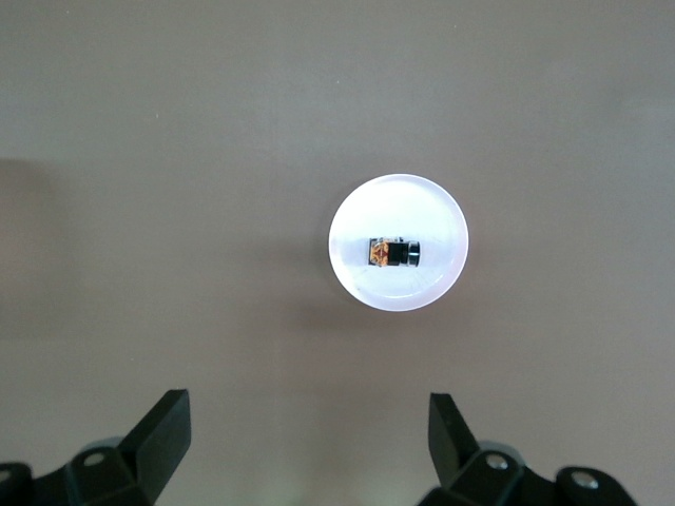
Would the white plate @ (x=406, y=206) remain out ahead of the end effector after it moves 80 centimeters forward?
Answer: no
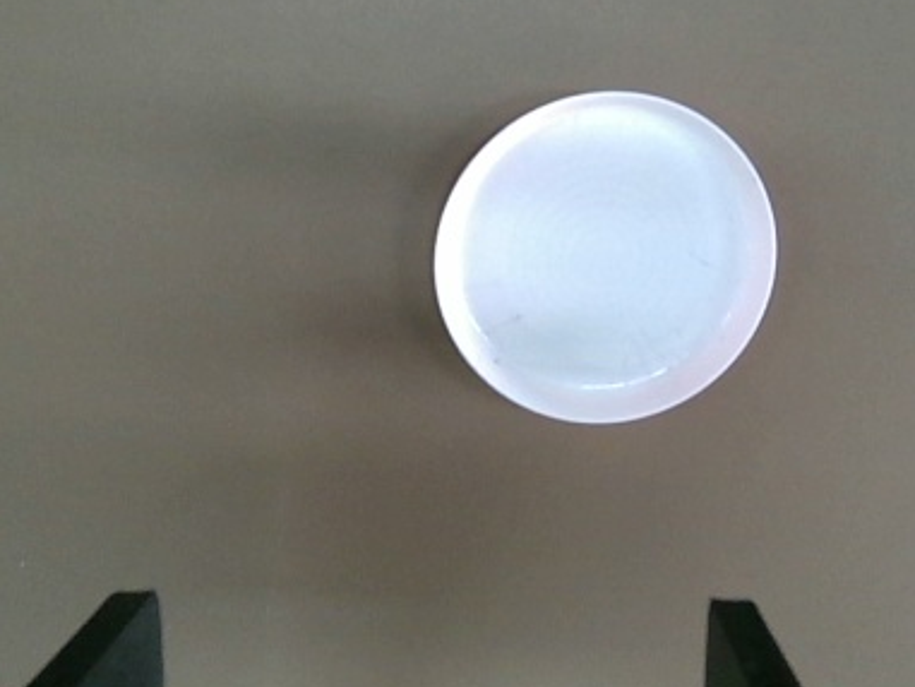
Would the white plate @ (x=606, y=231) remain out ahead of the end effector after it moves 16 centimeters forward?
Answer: yes
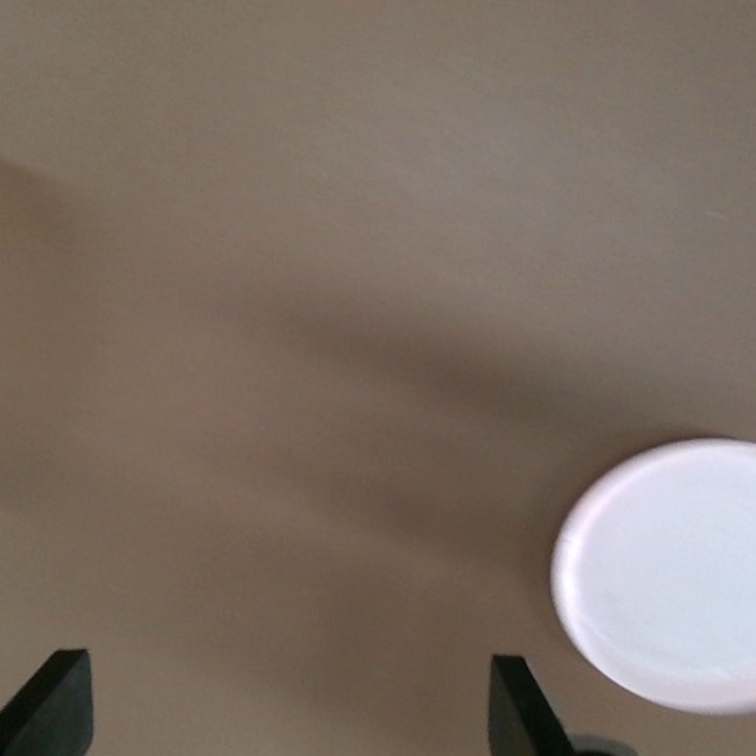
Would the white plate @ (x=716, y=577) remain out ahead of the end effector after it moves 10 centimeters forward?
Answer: yes
